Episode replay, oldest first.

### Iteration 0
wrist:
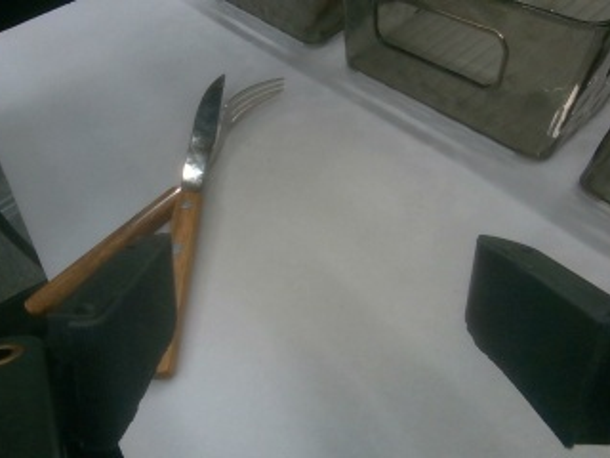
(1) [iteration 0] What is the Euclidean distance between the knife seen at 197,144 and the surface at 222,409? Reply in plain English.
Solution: A straight line from the knife seen at 197,144 to the surface at 222,409 would be 6.0 inches long.
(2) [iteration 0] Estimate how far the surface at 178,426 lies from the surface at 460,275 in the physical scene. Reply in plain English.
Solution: The distance separating the surface at 460,275 and the surface at 178,426 is roughly 5.5 inches.

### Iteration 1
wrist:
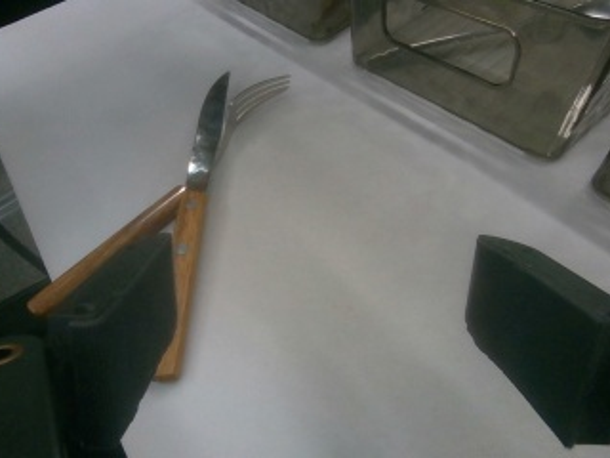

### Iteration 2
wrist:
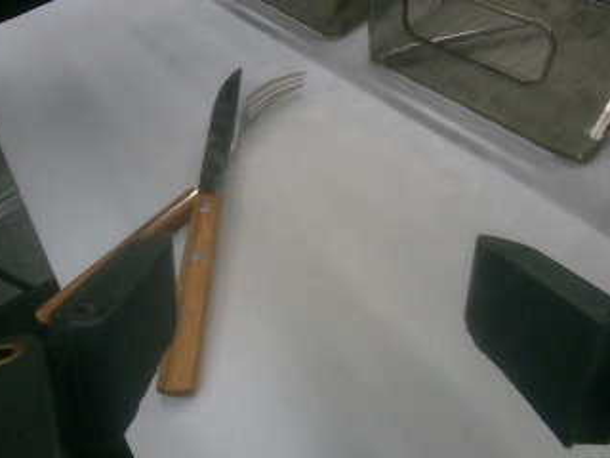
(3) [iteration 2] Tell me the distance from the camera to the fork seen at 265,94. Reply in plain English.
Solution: The fork seen at 265,94 is at a depth of 10.2 inches.
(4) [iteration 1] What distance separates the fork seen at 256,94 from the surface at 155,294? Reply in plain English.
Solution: The fork seen at 256,94 and the surface at 155,294 sit about 8.4 inches from each other.
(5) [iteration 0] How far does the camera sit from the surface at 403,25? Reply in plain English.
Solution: Along the camera's viewing axis, the surface at 403,25 is 9.3 inches out.
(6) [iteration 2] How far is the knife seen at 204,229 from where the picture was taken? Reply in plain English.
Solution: The knife seen at 204,229 lies at roughly 7.9 inches from the camera.
